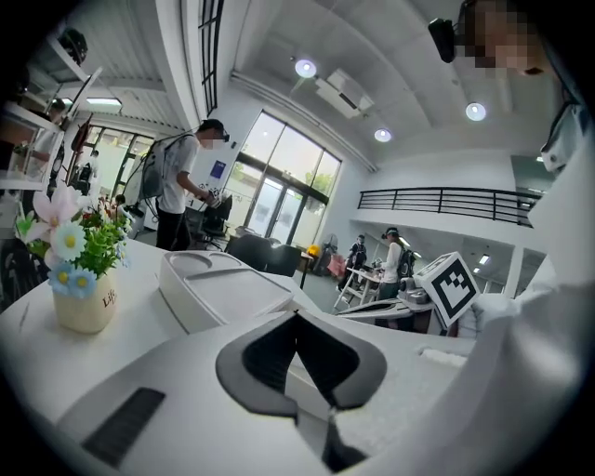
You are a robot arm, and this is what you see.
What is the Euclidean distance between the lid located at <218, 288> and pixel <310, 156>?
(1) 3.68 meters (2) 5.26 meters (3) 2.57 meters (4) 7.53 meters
2
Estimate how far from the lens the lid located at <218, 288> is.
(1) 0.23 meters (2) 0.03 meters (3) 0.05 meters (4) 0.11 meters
1
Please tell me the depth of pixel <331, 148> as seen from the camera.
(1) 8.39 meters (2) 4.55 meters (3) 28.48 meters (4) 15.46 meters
2
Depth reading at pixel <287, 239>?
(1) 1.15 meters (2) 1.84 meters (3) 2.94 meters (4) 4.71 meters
4
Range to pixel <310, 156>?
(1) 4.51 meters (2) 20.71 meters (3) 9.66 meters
1
